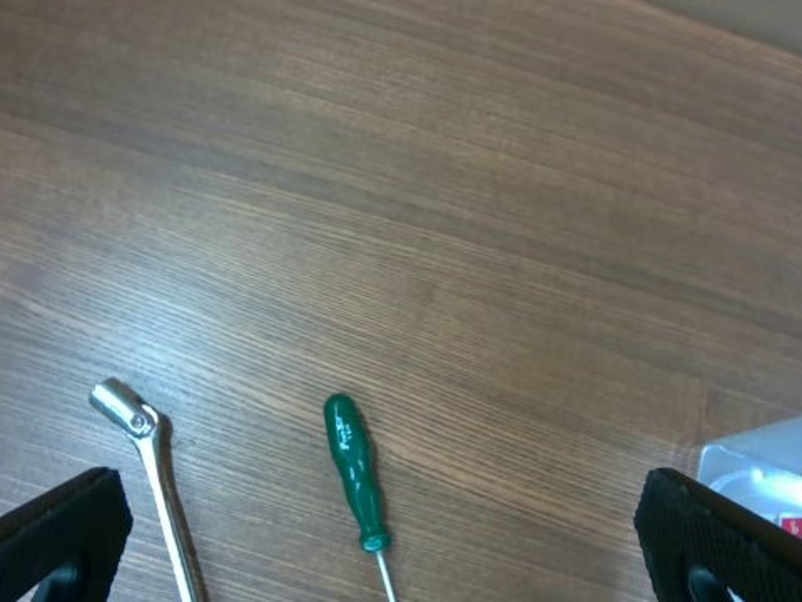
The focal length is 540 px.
> Would you say the green screwdriver is left or right of the gripper?
left
> What's the distance to the green screwdriver from the camera position (centimetres)?
26
